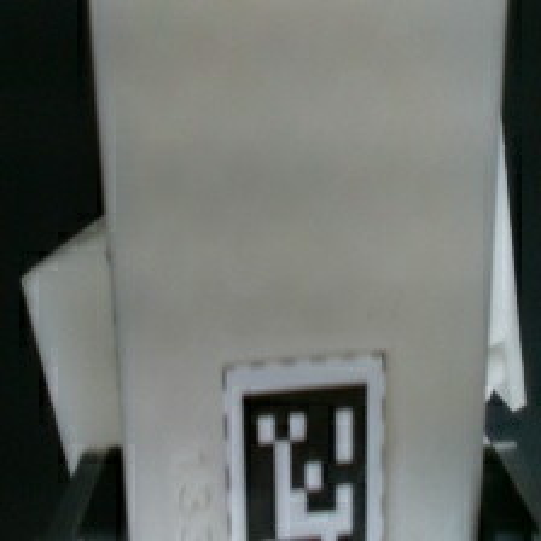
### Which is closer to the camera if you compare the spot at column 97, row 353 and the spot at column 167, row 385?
the spot at column 167, row 385

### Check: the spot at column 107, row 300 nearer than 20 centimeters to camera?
yes

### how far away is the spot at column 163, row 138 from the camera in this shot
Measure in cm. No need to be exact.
The camera is 6 centimeters from the spot at column 163, row 138.

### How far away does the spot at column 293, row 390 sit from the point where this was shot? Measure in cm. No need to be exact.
6 centimeters.

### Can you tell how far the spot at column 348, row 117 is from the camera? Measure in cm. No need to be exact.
About 6 centimeters from the camera.

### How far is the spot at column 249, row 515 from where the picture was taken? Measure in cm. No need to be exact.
The spot at column 249, row 515 sits about 7 centimeters away.

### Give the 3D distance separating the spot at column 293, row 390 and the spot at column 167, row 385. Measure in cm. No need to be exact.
approx 2 centimeters

